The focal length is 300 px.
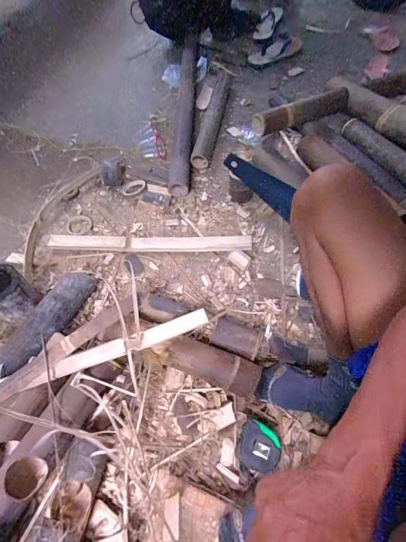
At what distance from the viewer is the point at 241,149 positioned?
994 millimetres

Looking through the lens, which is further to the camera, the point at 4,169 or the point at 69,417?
the point at 4,169

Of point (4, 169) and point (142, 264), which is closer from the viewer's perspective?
point (142, 264)

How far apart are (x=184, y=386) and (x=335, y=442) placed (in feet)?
1.285

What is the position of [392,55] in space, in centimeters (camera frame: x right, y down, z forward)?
(69.6, -78.9, 109.1)

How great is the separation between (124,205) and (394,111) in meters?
0.864

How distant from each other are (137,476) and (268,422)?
272 millimetres

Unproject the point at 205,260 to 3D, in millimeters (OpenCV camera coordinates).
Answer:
(7, -28, 796)

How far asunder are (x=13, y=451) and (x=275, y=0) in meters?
1.522

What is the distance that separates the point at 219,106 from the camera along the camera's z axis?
109.8 cm

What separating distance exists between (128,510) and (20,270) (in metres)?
0.622

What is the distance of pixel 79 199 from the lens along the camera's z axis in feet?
2.999

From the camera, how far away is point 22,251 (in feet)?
2.708

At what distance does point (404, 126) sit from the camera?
0.948 m

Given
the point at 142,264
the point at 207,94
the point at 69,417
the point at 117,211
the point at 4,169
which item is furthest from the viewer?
the point at 207,94

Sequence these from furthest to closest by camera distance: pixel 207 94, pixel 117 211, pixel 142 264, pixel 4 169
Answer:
pixel 207 94 > pixel 4 169 > pixel 117 211 > pixel 142 264

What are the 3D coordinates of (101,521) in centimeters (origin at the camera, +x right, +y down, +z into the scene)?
(-17.9, 44.1, 52.4)

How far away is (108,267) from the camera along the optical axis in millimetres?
791

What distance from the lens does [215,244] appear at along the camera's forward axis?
80.7 centimetres

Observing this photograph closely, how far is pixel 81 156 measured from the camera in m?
1.019

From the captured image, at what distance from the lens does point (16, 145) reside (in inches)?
41.15

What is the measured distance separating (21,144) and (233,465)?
1172mm

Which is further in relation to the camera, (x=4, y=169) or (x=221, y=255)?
(x=4, y=169)
